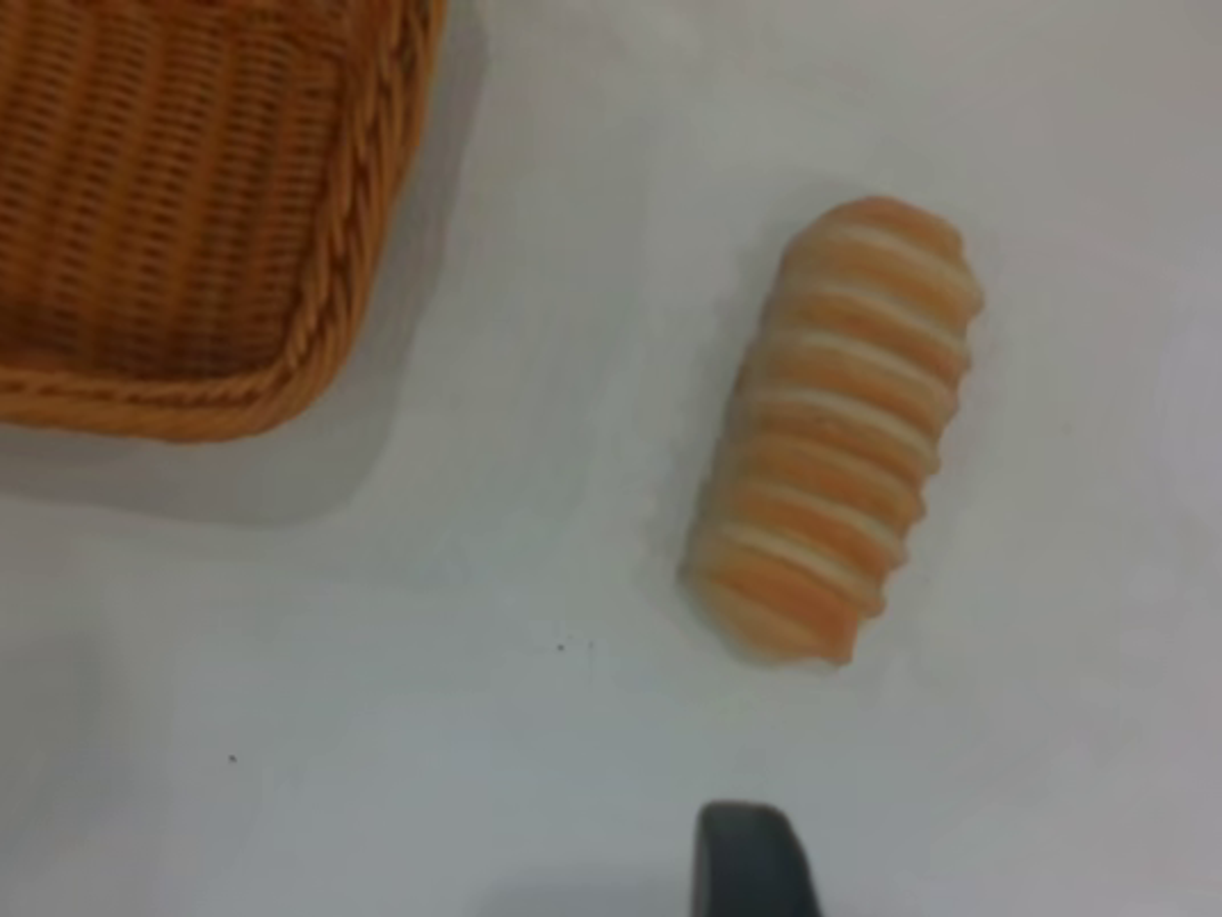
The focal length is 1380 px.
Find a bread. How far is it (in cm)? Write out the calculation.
Location: (833, 436)
Edges: (765, 657), (904, 203)
Span in pixels = √((904 - 765)² + (657 - 203)²) = 475 px
Physical span ≈ 14.6 cm
Distance from the camera = focal length × physical span / span in pixels = 1380 × 14.6 / 475 = 42.4 cm
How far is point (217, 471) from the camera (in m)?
0.432
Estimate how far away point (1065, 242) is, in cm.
45.9
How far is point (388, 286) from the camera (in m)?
0.448
